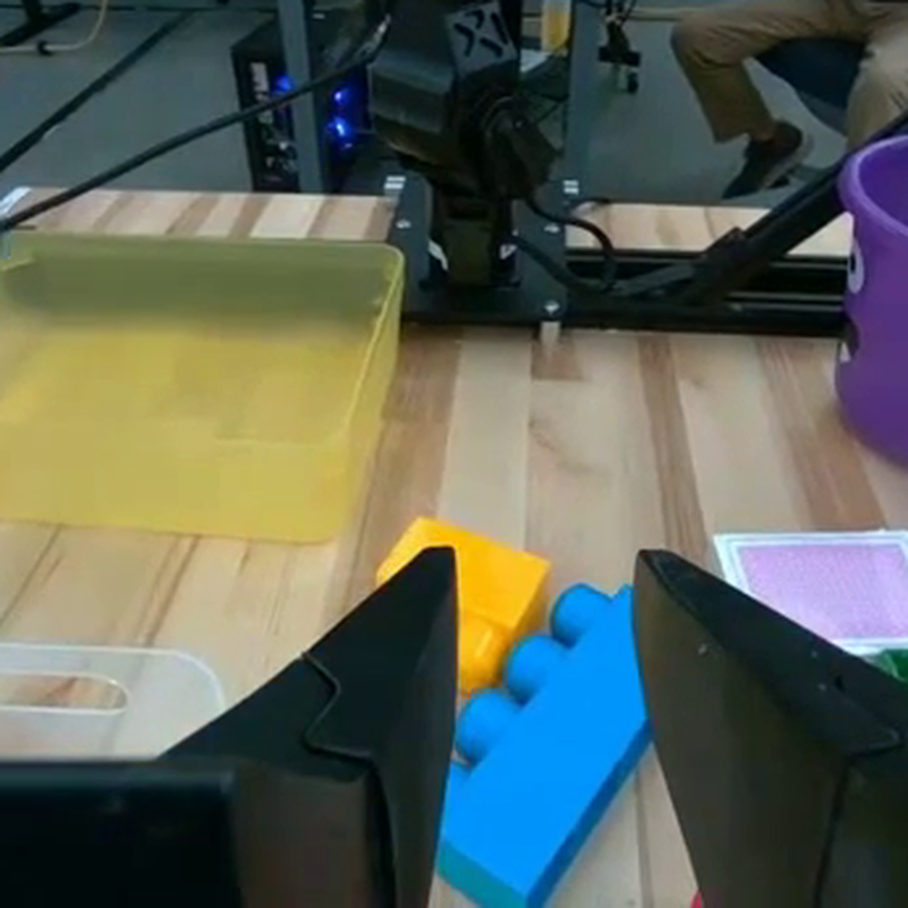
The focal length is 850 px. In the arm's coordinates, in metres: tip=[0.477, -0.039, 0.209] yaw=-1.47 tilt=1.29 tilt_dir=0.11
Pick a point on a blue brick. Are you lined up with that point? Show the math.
Blue brick: at (535, 736)
Going straight down, the gripper lands: below the picture
Gap right in the picture ≈ 0.006 m
Gap up in the picture ≈ 0.101 m
Picture right, in the arm's axes = (cos(yaw), sin(yaw)) = (cos(-1.47), sin(-1.47)) = (0.101, -0.995)
Picture up, in the arm's axes = (-sin(yaw), cos(yaw)) = (0.995, 0.101)
Move = gap right × picture right + gap up × picture up = 0.006 × (0.101, -0.995) + 0.101 × (0.995, 0.101) = (0.101, 0.004) m
Target = tip + move = (0.477, -0.039) + (0.101, 0.004) = (0.578, -0.035) m
Distance to move = √(0.101² + 0.004²) = 0.101 m
Lined up (within 0.02 m)? 0.101 ≥ 0.02, so no
